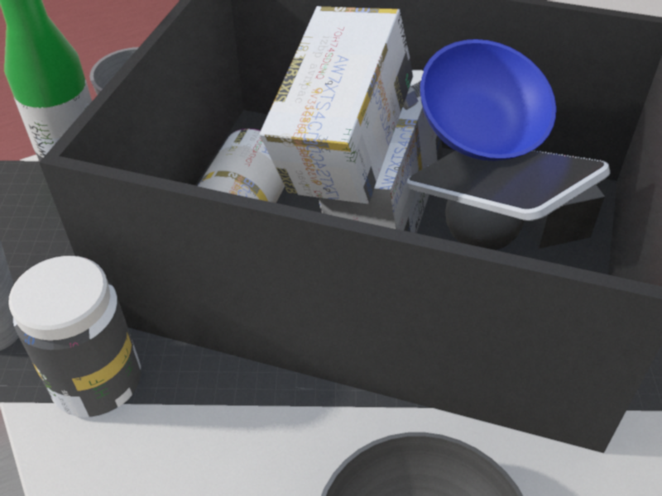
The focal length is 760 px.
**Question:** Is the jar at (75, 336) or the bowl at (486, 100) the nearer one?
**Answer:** the jar

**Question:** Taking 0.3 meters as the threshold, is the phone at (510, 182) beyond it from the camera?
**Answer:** yes

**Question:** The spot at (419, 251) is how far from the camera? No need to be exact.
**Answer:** 0.45 meters

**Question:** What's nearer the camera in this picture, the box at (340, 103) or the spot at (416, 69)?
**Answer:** the box at (340, 103)

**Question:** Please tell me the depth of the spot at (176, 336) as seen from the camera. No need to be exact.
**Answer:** 0.60 meters

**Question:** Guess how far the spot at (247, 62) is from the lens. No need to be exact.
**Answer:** 0.76 meters

